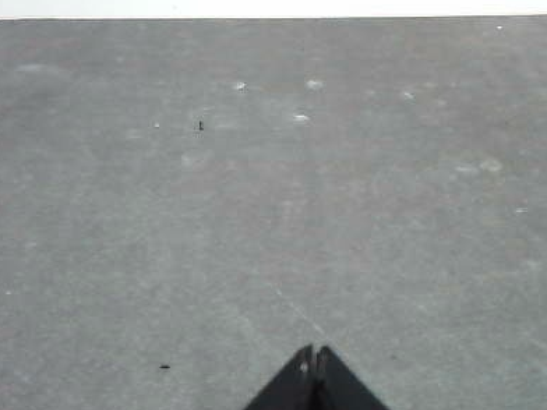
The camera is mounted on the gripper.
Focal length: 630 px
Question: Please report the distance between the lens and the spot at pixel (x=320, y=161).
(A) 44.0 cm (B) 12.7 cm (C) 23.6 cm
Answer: (A)

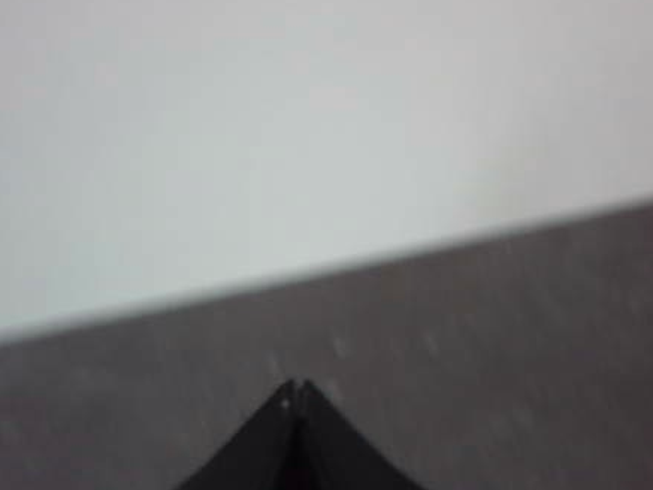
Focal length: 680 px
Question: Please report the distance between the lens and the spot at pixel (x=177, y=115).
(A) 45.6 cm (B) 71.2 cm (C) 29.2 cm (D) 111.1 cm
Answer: (B)

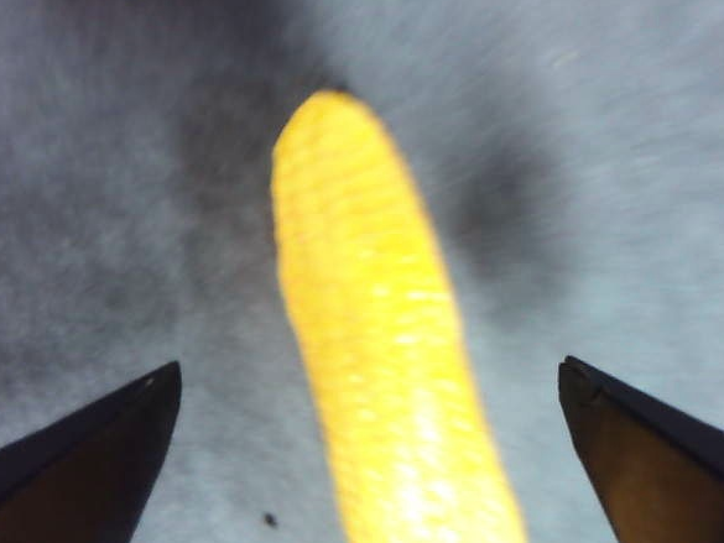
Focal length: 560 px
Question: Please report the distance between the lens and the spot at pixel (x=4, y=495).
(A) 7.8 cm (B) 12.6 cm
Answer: (A)

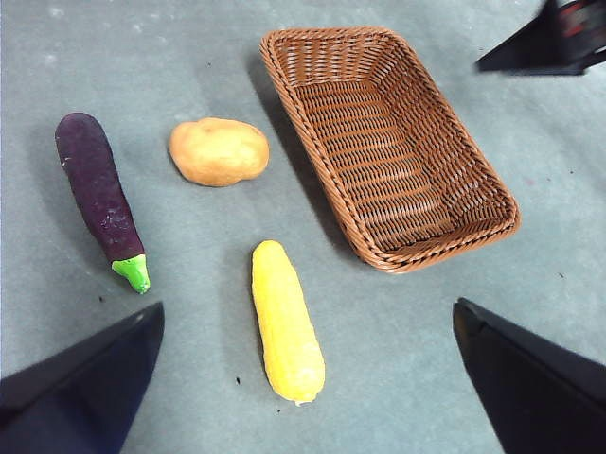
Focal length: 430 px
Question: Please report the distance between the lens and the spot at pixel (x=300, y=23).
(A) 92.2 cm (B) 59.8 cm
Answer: (B)

